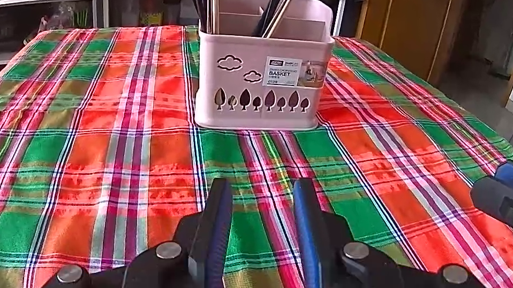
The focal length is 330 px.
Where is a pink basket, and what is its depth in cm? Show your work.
Pixel: (256, 82)
Edge pixels: (200, 59), (326, 65)
Size in pixels = sqrt((326 - 200)^2 + (65 - 59)^2) = 126 px
True size: about 13.7 cm
Depth = focal length * true size / size in pixels = 330 * 13.7 / 126 = 35.9 cm
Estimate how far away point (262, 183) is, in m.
0.30
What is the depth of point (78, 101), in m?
0.37
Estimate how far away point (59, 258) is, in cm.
18.3
